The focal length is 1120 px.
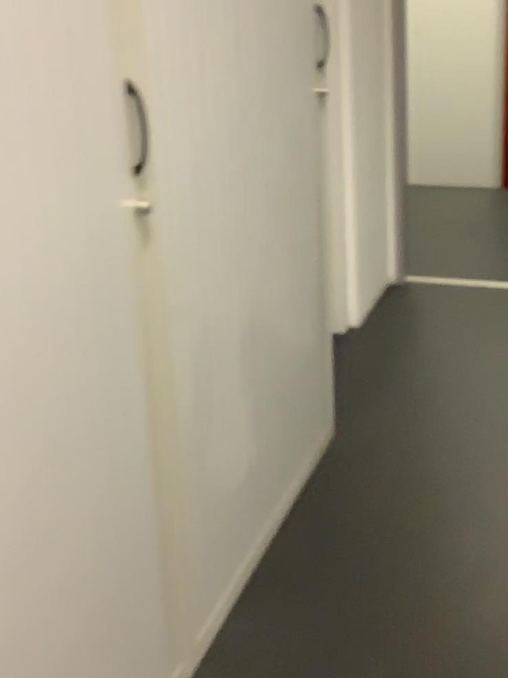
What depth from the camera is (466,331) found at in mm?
3680

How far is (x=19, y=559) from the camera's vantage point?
61.4 inches

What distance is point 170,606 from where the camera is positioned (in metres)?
2.13

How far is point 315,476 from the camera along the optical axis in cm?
288

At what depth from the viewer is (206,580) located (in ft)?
7.55

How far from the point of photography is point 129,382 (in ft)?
6.14

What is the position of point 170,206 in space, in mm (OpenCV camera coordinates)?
(-146, -233, 1964)

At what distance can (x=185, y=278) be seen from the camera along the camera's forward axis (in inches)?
81.3

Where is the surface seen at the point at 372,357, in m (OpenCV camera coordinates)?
(0.38, 0.06, 3.54)

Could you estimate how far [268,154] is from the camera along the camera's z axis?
2.49 metres

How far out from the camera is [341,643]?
2260mm

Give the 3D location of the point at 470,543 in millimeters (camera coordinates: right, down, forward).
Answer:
(494, 465, 2545)
